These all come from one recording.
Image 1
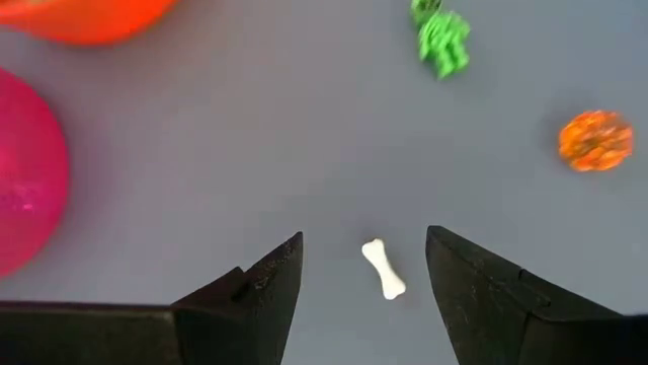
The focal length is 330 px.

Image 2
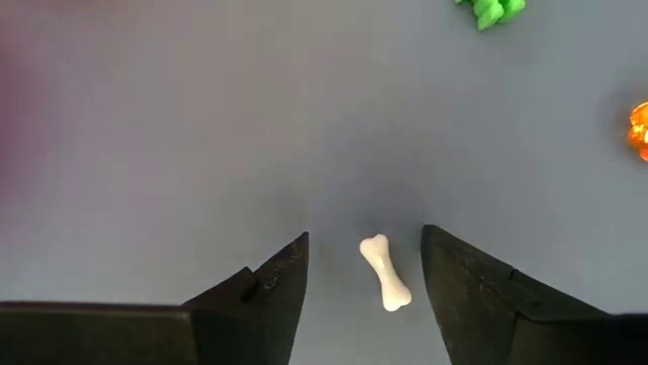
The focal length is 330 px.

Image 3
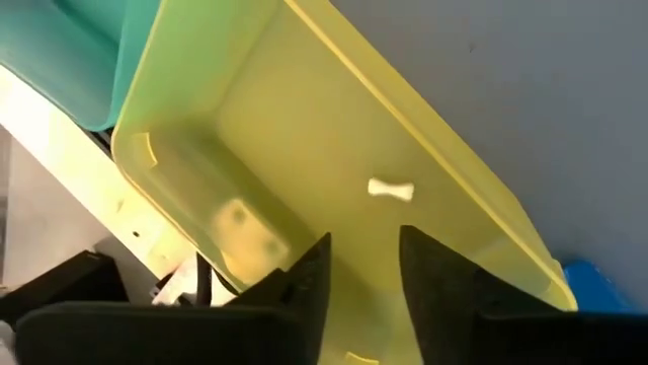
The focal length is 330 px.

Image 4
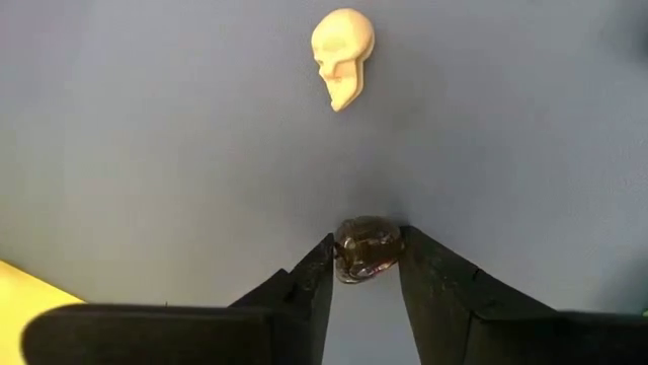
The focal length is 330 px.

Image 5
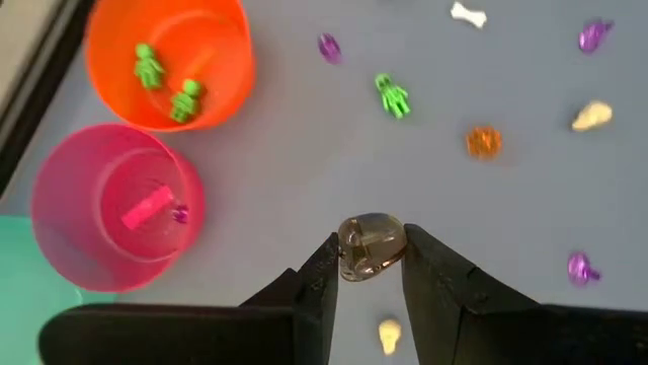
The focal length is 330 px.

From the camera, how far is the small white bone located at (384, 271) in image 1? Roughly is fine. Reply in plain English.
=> Close to 0.14 m.
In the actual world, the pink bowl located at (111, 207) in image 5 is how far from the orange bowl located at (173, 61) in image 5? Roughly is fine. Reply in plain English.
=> approx 0.13 m
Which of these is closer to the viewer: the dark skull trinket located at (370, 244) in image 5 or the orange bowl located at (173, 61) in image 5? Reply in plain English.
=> the dark skull trinket
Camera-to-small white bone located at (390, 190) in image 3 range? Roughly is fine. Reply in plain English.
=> Around 0.18 m.
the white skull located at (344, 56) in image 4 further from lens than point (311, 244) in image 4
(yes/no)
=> No
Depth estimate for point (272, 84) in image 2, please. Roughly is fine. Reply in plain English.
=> The depth is 0.11 m.
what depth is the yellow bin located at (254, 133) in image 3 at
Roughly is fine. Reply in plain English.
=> It's about 0.20 m away.
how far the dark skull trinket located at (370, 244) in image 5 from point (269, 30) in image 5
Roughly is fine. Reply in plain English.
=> Close to 0.23 m.
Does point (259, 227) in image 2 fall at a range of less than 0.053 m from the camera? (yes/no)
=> No
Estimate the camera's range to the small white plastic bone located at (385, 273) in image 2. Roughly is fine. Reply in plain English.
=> I'd estimate 0.11 m.
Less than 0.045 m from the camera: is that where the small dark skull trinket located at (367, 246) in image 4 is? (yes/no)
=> No
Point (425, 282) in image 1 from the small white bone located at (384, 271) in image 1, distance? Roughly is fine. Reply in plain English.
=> That's roughly 0.02 m.
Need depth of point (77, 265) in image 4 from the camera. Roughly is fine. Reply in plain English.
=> 0.13 m from the camera.
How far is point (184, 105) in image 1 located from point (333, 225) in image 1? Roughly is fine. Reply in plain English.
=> approx 0.08 m
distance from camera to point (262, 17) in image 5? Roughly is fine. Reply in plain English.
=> Maybe 0.26 m.
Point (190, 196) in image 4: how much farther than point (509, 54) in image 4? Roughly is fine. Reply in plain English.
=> My estimate is 0.03 m.
